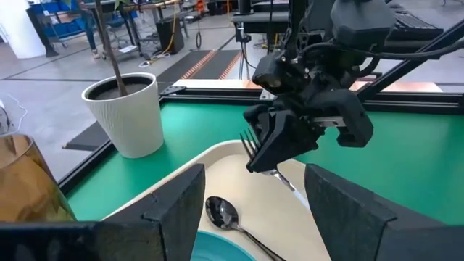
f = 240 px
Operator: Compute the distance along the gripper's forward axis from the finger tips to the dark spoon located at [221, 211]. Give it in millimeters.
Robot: 176 millimeters
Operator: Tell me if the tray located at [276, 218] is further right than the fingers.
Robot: Yes
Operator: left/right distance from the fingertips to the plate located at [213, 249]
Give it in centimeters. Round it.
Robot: Left: 3 centimeters
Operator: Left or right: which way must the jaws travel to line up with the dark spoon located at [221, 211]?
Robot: Left
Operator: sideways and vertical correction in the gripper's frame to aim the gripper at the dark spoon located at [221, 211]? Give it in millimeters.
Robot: Left: 28 millimeters, then down: 161 millimeters
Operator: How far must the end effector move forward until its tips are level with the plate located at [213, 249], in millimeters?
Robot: 118 millimeters
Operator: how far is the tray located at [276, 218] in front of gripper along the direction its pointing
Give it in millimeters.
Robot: 176 millimeters
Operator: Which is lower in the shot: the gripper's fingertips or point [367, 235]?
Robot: Point [367, 235]
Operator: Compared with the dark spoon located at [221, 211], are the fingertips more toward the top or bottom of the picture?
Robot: Top
